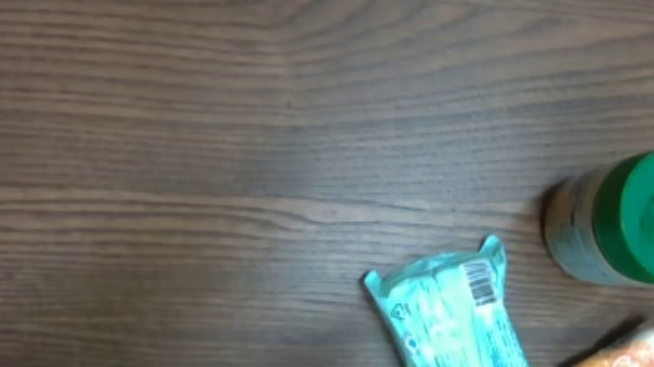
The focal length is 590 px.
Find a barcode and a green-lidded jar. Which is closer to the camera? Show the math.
Barcode: at (476, 267), depth ≈ 32.2 cm
Green-lidded jar: at (642, 218), depth ≈ 27.5 cm
Compare the depths: 27.5 < 32.2
Closer: green-lidded jar
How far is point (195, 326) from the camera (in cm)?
31.3
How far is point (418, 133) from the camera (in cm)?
34.4
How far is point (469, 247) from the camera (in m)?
0.34
